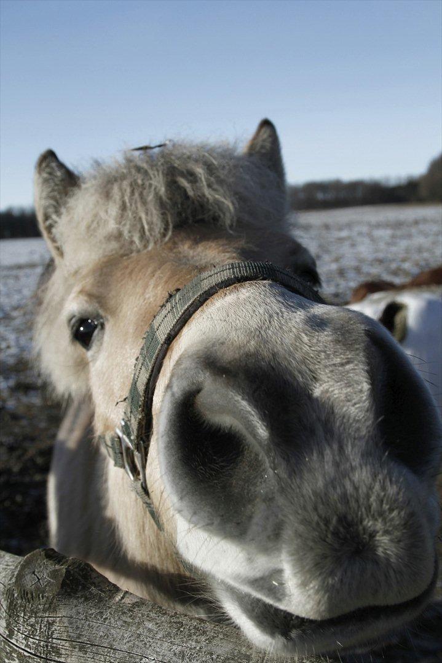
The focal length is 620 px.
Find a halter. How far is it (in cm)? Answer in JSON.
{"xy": [157, 351], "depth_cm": 37.4}
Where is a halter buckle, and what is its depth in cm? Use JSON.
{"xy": [132, 457], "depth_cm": 42.0}
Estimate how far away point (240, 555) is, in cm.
28.1
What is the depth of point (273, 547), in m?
0.272
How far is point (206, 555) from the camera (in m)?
0.298
